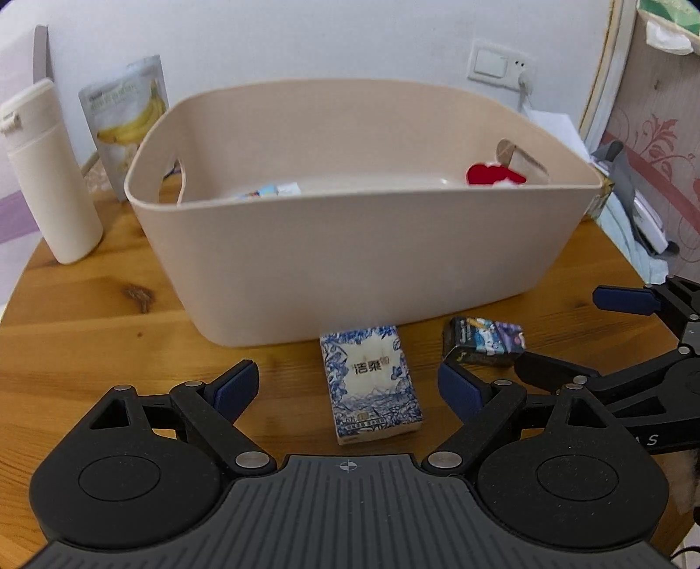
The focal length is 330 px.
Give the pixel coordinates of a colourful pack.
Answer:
(263, 191)

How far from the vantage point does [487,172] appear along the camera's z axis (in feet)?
0.584

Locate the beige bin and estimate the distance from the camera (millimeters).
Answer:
[359, 245], 134 millimeters

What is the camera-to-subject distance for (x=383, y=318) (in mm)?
194

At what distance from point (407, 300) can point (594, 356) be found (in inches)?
6.95

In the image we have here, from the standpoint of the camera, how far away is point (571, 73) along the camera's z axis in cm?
49.9

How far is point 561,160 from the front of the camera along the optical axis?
20.3cm

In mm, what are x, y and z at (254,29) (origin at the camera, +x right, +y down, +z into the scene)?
(-145, -400, 375)

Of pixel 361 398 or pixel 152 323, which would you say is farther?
pixel 152 323

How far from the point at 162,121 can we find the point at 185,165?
0.157 feet

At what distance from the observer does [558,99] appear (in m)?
0.551

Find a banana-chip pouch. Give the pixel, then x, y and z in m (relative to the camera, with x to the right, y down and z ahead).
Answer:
(125, 118), at (-0.241, -0.182, 0.257)

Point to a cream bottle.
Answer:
[48,175]

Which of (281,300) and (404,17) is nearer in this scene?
(281,300)

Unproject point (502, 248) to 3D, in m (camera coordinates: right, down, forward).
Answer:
(0.084, -0.021, 0.164)

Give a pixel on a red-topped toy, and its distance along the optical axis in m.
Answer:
[495, 175], 0.176 m

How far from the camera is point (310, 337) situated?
0.192 metres

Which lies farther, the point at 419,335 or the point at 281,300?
the point at 419,335

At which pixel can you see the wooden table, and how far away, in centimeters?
(88,333), 18.9 centimeters

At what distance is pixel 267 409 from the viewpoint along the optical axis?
172 millimetres

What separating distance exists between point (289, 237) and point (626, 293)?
227mm

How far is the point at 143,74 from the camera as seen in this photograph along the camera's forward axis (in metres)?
0.255

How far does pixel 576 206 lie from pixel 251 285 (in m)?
0.188
